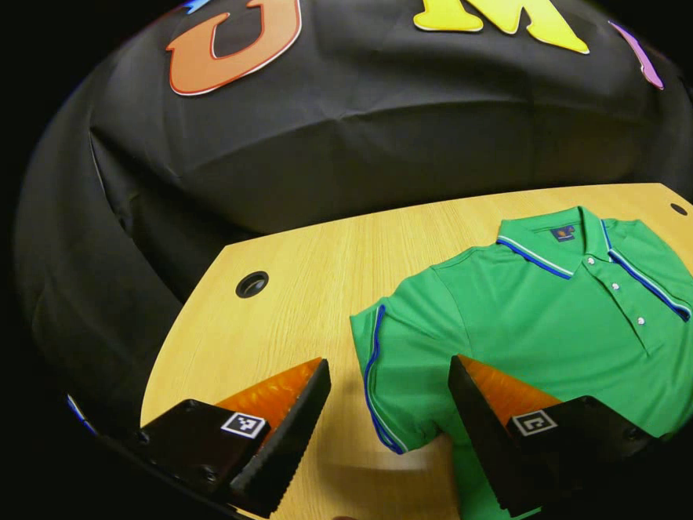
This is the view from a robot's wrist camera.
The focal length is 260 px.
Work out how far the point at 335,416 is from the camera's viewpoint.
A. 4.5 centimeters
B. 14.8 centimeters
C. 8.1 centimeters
B
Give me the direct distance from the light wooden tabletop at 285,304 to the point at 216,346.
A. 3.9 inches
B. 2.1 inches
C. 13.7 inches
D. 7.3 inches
A
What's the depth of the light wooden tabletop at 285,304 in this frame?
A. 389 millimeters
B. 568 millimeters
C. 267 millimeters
C
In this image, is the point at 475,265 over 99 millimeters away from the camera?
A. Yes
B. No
A
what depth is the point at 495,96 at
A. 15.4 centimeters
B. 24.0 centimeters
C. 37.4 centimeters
B
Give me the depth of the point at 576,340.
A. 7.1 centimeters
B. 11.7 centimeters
B
